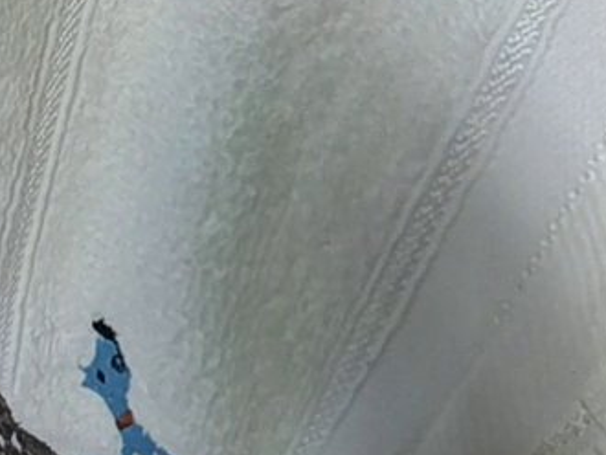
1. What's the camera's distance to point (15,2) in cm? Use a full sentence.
The z-distance from the camera to point (15,2) is 8.6 cm.
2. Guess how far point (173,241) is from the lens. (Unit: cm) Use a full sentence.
The camera sees point (173,241) at a depth of 9.9 cm.
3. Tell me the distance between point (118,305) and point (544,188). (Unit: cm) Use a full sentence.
Measured point to point, point (118,305) and point (544,188) are 7.2 cm apart.
